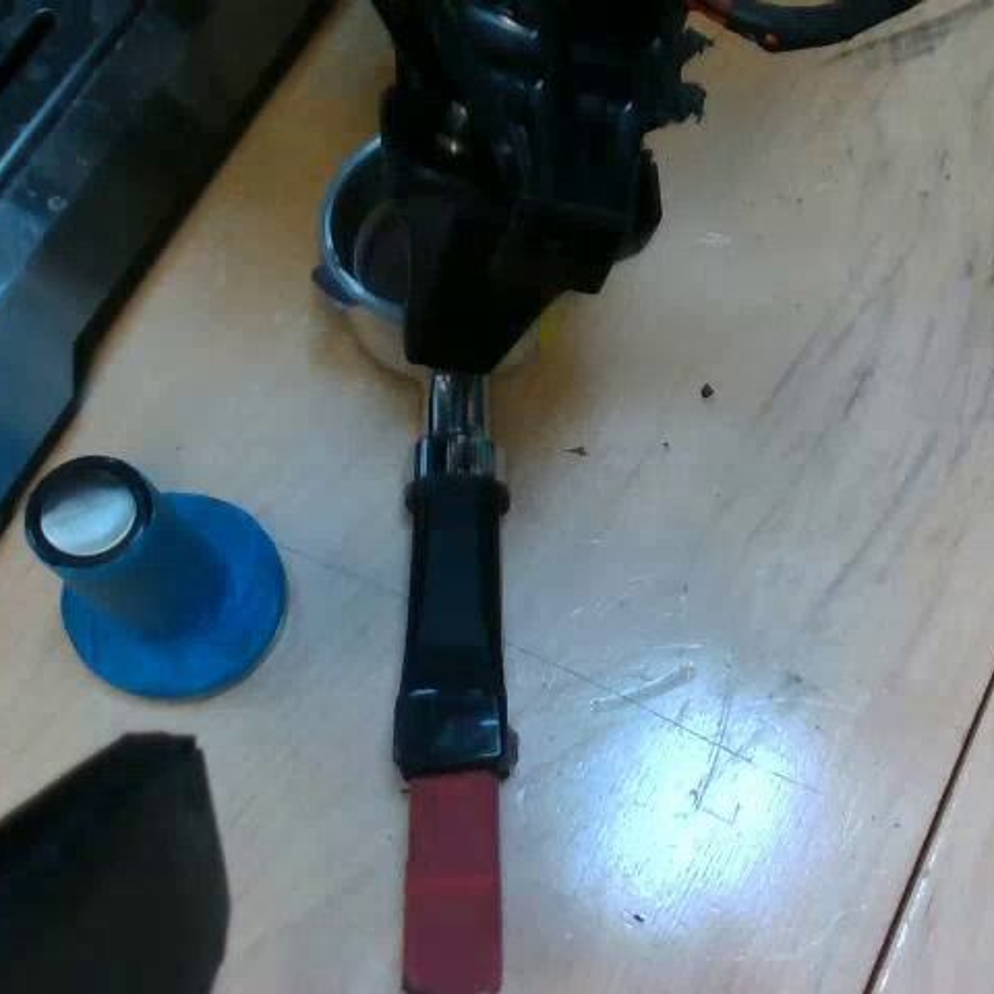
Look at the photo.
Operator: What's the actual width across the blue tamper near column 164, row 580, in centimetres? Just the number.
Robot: 4.9
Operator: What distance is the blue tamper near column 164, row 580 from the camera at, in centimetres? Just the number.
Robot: 26.5
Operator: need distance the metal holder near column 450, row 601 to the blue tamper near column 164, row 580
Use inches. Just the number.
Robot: 2.4
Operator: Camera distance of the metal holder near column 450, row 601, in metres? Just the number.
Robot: 0.293
